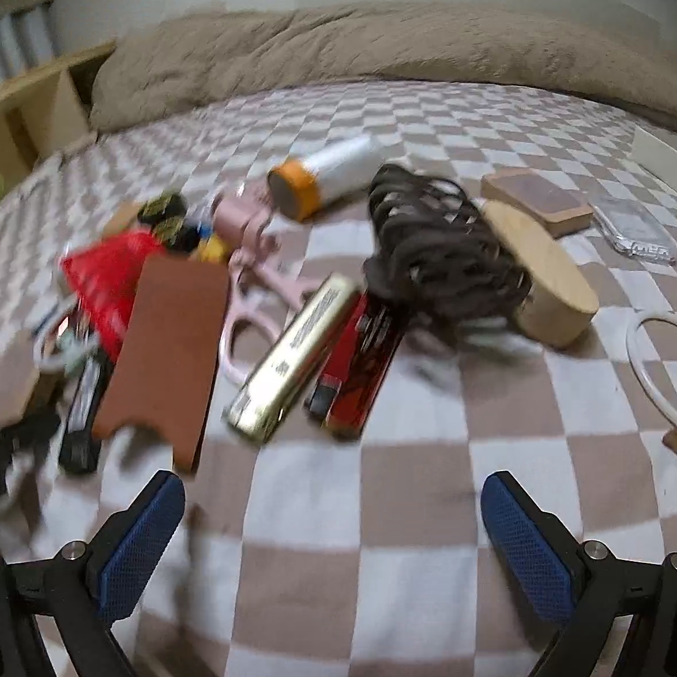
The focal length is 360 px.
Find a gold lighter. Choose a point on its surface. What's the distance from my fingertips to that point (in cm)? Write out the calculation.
Where the fingertips would meet: pixel (337, 471), depth ≈ 12.9 cm
Gold lighter: pixel (259, 409), depth ≈ 13.2 cm
Ahead = object depth - fingertip depth = 13.2 - 12.9 = 0.3 cm
Right of the fingertips ≈ -2.9 cm
Down from the fingertips ≈ -2.3 cm
Total distance = √(ahead² + right² + down²) = √(0.3² + (-2.9)² + (-2.3)²) = 3.7 cm
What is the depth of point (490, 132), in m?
0.310
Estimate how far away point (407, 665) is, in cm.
7.9
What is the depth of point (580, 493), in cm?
10.0
